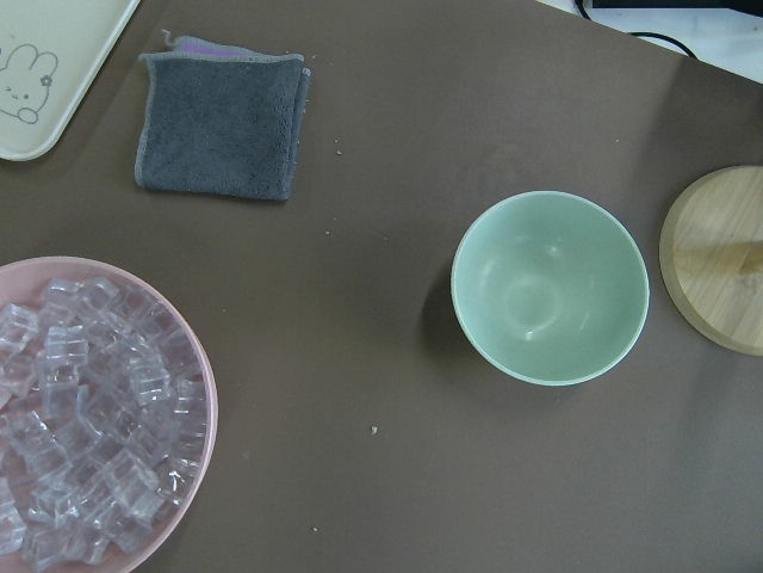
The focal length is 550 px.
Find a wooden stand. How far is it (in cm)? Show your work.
Location: (711, 241)
Edges: (711, 173), (711, 339)
Apparent span = 339 - 173 = 166 px
True span ~ 13.1 cm
Depth = focal length * true span / apparent span = 550 * 13.1 / 166 = 43.4 cm
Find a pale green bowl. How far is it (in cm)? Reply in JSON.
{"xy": [550, 283], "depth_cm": 42.3}
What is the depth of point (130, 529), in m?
0.333
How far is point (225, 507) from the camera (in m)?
0.404
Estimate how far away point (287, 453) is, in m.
0.410
